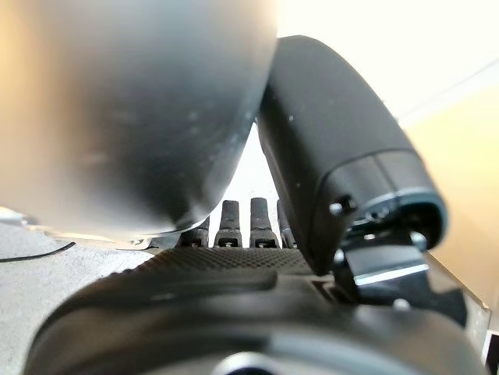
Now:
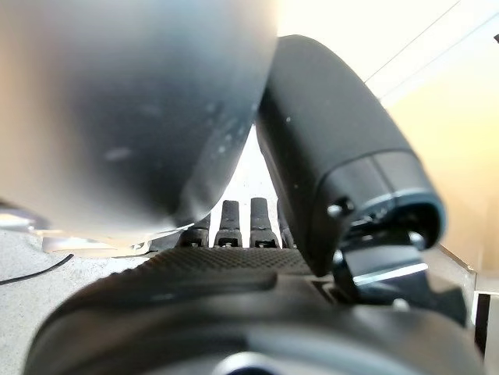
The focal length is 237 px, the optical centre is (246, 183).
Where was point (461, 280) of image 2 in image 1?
[473, 315]
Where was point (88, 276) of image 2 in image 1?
[89, 264]
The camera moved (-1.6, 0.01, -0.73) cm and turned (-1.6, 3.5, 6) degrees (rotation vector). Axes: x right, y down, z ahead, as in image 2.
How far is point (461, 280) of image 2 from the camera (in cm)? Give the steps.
Match in image 1: (473, 315)
Lens distortion: small
With the camera's turn undone = (473, 315) rotated by (1.6, -3.5, -6) degrees = (455, 278)
Shift in x = 455 - 461 = -6 px, too small to triangulate
Depth: about 77.3 cm
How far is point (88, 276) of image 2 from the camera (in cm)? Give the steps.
Match in image 1: (89, 264)
Lens distortion: small
With the camera's turn undone = (89, 264) rotated by (1.6, -3.5, -6) degrees = (79, 277)
Shift in x = 79 - 88 = -9 px, too small to triangulate
Depth: about 51.8 cm
